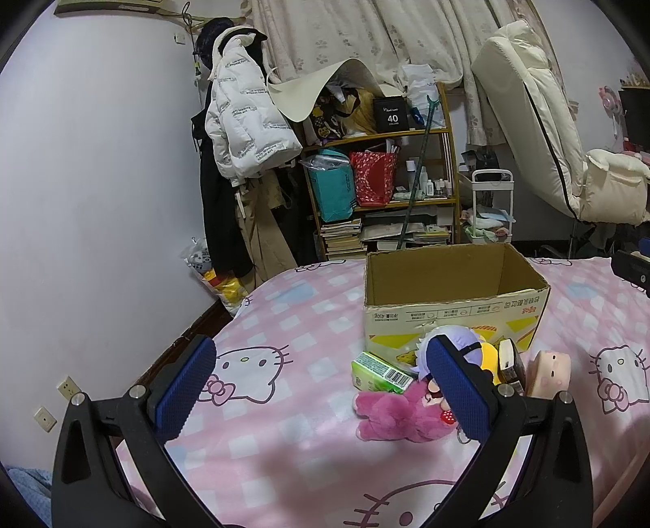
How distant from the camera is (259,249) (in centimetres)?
119.1

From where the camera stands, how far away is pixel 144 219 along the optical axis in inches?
35.67

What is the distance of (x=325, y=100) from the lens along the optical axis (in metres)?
0.93

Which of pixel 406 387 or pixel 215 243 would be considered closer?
pixel 406 387

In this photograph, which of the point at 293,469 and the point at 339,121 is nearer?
the point at 293,469

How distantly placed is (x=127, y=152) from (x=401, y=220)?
1.33 meters

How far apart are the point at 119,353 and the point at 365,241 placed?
126.2 cm

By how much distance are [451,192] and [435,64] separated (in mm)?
687

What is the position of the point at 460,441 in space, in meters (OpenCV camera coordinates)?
(0.150, 0.192, 0.189)

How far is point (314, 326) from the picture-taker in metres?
0.42

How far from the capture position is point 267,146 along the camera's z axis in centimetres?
77.4

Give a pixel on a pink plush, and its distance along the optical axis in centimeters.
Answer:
(396, 414), 20.4 centimeters

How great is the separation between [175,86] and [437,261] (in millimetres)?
1502

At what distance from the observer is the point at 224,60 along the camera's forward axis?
768 mm

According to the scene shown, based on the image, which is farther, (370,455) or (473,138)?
(473,138)

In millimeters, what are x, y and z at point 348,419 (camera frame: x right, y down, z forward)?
(32, 183, 255)

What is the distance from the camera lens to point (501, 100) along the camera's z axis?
0.67 m

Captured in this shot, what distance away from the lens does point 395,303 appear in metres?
0.41
